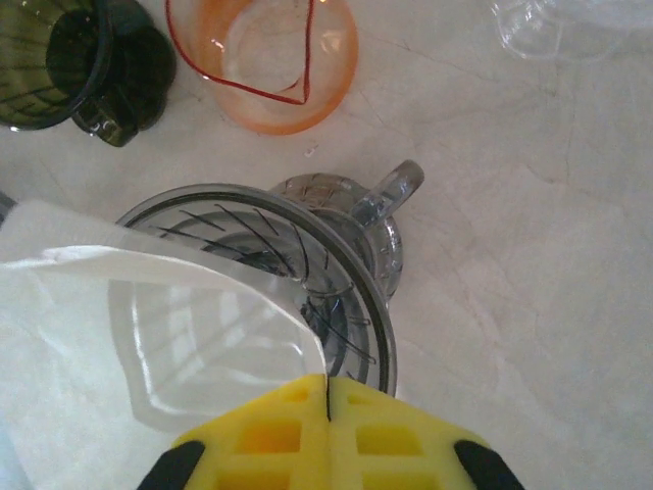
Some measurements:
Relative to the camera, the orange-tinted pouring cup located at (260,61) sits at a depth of 0.28 metres.
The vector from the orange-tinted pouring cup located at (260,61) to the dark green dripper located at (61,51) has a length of 0.14 metres.
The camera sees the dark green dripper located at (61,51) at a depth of 0.27 metres.
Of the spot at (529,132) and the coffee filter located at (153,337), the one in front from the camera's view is the coffee filter located at (153,337).
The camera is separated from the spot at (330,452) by 0.06 metres.
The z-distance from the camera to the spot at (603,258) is 0.26 metres.
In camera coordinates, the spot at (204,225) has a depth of 0.13 metres.
